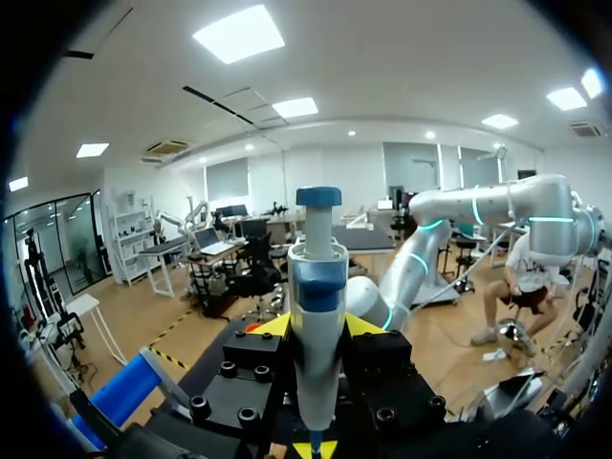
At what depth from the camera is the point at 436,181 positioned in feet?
15.15

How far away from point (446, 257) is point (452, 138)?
3.16 meters

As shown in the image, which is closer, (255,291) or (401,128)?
(255,291)

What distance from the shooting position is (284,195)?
5276 mm

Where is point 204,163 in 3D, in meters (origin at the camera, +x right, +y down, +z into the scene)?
(-3.138, -2.140, 4.821)

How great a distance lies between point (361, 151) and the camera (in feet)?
15.49

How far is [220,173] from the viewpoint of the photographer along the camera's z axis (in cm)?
541.2

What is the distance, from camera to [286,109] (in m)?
2.56

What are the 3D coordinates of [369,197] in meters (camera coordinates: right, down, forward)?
(1.365, -1.050, 4.952)

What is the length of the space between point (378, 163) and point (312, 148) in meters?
1.72

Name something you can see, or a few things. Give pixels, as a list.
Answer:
- pipette (317, 306)

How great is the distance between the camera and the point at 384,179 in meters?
4.82

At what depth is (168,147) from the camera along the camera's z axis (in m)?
2.91

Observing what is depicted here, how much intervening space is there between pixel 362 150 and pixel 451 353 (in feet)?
15.57

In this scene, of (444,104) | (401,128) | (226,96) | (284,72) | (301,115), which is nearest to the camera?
(284,72)

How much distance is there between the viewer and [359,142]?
184.30 inches

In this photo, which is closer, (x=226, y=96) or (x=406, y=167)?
(x=226, y=96)

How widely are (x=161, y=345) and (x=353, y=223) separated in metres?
2.84
